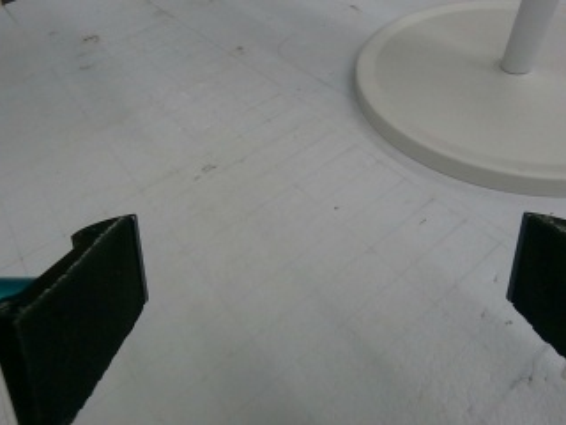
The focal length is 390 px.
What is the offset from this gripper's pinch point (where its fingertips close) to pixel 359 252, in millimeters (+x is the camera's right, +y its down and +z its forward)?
(28, 13, 74)

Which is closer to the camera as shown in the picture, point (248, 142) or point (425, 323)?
point (425, 323)

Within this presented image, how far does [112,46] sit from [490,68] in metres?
0.318

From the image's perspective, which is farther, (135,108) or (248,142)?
(135,108)

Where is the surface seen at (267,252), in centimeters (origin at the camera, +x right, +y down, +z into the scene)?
(-0.7, 2.0, 19.2)

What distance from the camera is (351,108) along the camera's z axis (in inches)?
10.18

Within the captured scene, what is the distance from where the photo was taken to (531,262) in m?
0.082

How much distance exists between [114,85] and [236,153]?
143 millimetres

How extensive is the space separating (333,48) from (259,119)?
0.104 metres

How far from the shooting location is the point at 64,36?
0.380 m

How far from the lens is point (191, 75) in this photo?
0.307 m

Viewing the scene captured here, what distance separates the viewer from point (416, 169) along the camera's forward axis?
0.217 m

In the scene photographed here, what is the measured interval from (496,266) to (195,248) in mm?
144

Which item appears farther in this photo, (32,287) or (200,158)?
(200,158)

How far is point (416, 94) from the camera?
244 mm

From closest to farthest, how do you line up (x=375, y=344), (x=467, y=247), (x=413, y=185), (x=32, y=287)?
(x=32, y=287) → (x=375, y=344) → (x=467, y=247) → (x=413, y=185)

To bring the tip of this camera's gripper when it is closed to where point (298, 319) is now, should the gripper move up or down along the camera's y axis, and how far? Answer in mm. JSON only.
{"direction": "down", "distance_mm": 40}

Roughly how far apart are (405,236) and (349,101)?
116 millimetres

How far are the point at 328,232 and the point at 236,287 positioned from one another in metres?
0.053

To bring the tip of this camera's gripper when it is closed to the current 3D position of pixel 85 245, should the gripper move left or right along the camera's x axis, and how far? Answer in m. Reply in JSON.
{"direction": "left", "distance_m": 0.048}

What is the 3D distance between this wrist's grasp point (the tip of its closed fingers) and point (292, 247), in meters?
0.081

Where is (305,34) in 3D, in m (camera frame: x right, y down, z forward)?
(0.019, -0.154, 0.333)

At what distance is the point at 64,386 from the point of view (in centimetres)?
6.6

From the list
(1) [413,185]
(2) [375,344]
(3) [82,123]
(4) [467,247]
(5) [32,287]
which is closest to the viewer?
(5) [32,287]

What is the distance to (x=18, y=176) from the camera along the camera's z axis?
0.250 metres

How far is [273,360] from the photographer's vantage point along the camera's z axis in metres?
0.158

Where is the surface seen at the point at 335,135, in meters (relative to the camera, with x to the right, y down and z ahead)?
(0.033, -0.049, 0.243)
